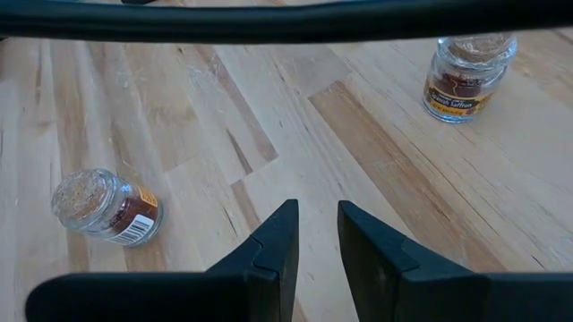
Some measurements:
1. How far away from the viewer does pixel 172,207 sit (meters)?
Approximately 0.219 m.
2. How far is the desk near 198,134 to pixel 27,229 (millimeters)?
Roughly 163 mm in a straight line.
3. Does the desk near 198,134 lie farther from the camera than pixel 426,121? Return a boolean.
True
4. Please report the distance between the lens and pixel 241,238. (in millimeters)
I'd estimate 196 mm.
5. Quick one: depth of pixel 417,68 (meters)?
It's roughly 0.227 m from the lens.
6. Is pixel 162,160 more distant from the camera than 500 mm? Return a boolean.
False
